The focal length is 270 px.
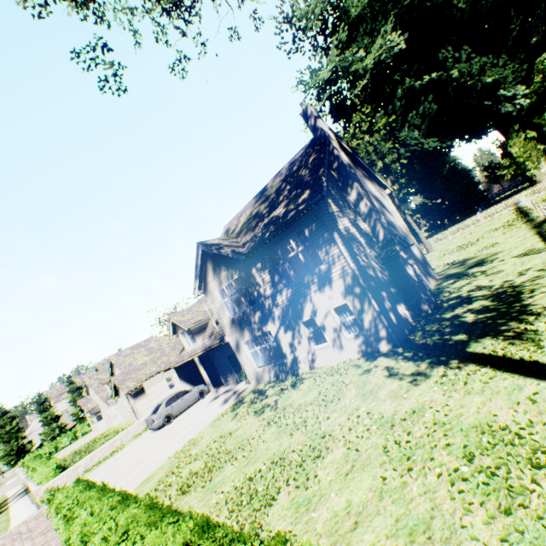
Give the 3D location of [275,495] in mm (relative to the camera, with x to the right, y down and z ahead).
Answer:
(51, 5317, 6531)

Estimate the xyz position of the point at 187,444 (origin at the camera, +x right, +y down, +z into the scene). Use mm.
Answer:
(-4134, 8289, 13164)

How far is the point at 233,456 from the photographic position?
31.3 feet

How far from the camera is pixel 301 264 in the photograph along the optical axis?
58.0 feet

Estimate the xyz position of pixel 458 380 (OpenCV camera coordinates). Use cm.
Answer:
(473, 273, 696)

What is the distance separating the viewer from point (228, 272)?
53.0 ft

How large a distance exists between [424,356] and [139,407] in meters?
28.8

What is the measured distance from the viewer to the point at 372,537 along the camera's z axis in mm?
4359

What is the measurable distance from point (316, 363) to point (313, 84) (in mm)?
32178

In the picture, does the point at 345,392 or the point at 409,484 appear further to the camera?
the point at 345,392

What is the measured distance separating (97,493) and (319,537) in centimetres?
688

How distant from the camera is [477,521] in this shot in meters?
3.81

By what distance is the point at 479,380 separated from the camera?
6492 millimetres

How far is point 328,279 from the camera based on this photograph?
12.2m

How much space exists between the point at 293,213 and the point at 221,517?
1053 cm

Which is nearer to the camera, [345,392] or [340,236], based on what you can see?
[345,392]

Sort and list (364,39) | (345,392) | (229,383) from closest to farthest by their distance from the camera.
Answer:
(345,392)
(229,383)
(364,39)

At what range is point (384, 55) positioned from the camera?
2827 cm

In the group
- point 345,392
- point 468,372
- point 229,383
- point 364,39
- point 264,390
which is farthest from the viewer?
point 364,39

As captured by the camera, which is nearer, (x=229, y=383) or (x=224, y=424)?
(x=224, y=424)

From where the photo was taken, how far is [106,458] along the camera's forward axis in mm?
19641

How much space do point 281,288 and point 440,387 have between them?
8.26 meters

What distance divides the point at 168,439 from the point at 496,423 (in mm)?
16377
